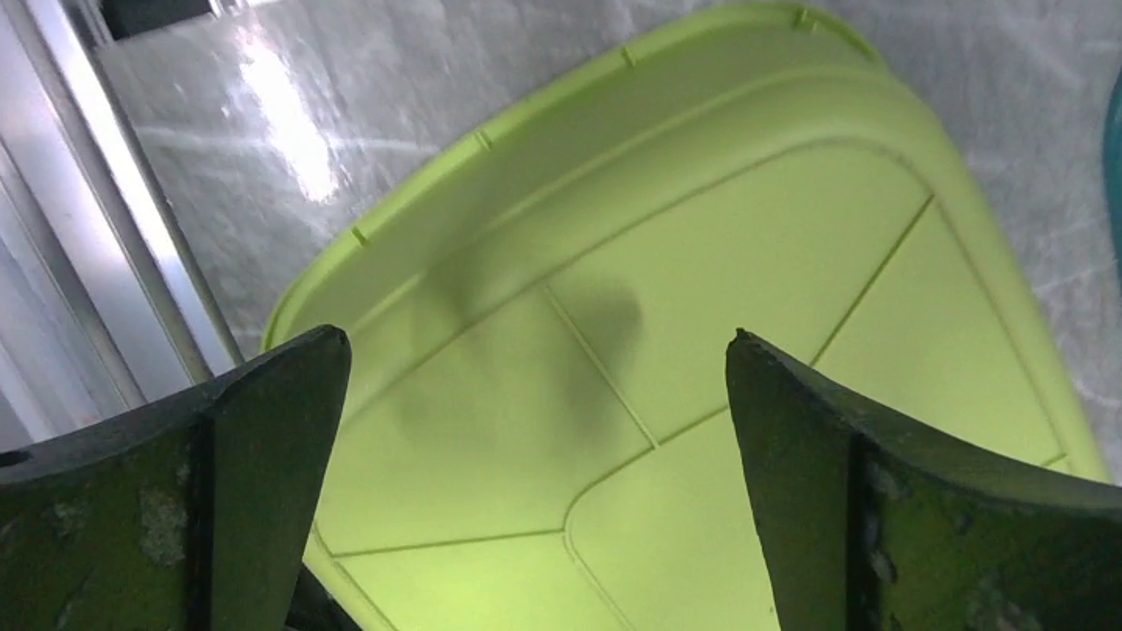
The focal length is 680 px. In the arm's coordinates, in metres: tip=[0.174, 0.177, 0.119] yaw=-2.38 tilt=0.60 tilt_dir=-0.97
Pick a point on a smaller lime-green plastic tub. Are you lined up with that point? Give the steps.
Smaller lime-green plastic tub: pixel (722, 187)
Spot straight below the gripper: (526, 285)
Error right in the picture ≈ 0.052 m
Error up in the picture ≈ 0.027 m
Picture right, in the arm's axes = (cos(yaw), sin(yaw)) = (cos(-2.38), sin(-2.38)) = (-0.724, -0.690)
Picture up, in the arm's axes = (-sin(yaw), cos(yaw)) = (0.690, -0.724)
Move = error right × picture right + error up × picture up = 0.052 × (-0.724, -0.690) + 0.027 × (0.690, -0.724) = (-0.019, -0.055) m
Goal = tip + move = (0.174, 0.177) + (-0.019, -0.055) = (0.155, 0.122) m
Distance to move = √((-0.019)² + (-0.055)²) = 0.058 m
Lined up (within 0.02 m)? 0.058 ≥ 0.02, so no
